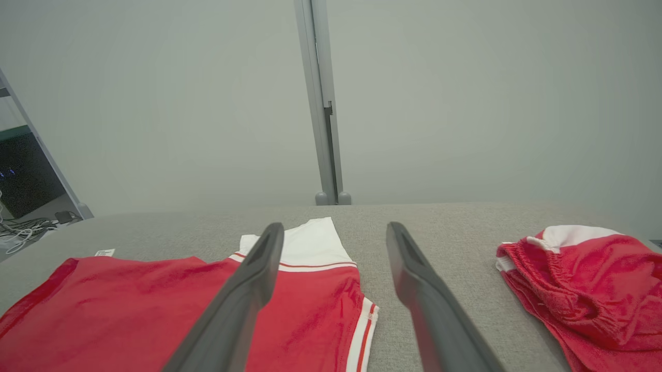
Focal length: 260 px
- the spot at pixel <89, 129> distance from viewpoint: 33.0 in
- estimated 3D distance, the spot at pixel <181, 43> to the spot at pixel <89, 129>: 18.9 in
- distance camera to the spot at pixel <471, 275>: 10.9 in
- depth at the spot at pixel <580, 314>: 7.4 in
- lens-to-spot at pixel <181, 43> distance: 26.4 in
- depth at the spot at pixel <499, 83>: 23.1 in
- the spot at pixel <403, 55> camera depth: 23.5 in
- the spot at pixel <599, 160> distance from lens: 24.4 in
